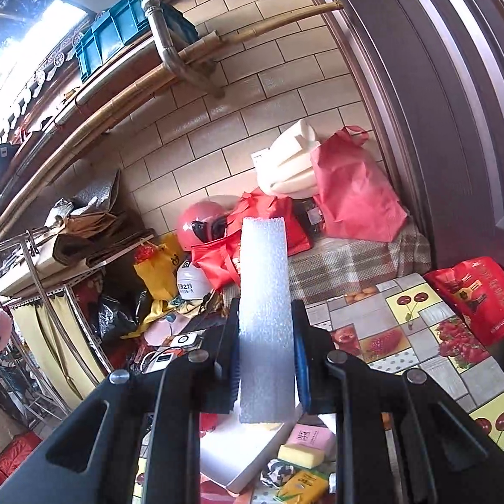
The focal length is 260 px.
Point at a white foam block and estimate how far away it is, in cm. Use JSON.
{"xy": [266, 339], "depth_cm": 10.1}
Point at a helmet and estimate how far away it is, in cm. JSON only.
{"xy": [202, 221], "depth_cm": 100.7}
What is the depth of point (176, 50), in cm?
58.5
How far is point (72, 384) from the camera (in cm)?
115.3
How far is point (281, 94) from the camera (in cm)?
103.3
